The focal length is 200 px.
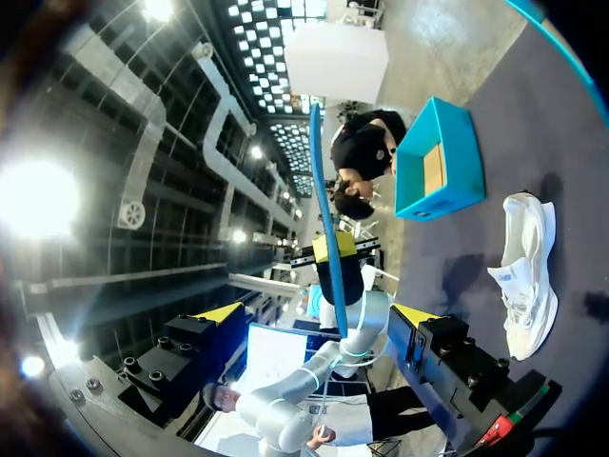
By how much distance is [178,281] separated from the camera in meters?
4.328

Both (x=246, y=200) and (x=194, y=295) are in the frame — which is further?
(x=246, y=200)

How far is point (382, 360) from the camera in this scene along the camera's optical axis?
2662 mm

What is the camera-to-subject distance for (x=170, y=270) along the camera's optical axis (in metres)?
4.064

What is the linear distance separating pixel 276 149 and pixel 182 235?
513.7 cm

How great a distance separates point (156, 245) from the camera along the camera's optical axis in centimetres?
355.2

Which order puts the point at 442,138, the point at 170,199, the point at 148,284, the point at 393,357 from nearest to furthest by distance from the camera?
the point at 442,138 → the point at 393,357 → the point at 148,284 → the point at 170,199

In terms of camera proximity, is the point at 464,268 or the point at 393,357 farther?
the point at 393,357

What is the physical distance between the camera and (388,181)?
3844mm

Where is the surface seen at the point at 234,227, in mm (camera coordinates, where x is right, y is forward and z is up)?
(-2949, 6665, 251)

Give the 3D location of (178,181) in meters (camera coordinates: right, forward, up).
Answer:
(-3.467, 3.980, 1.312)

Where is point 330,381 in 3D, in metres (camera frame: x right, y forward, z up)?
(0.204, 2.590, -2.367)

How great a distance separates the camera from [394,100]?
11.065 ft

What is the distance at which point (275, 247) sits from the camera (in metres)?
7.958

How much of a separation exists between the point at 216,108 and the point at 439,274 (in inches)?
254.71

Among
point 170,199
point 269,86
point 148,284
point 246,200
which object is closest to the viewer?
point 148,284

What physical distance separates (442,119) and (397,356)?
3.051 ft

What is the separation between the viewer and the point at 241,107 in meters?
5.651

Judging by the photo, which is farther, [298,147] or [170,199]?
[298,147]

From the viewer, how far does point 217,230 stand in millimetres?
5856

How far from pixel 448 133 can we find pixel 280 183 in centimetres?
797.6

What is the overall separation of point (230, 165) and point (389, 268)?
18.772ft

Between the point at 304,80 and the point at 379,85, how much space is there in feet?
7.195
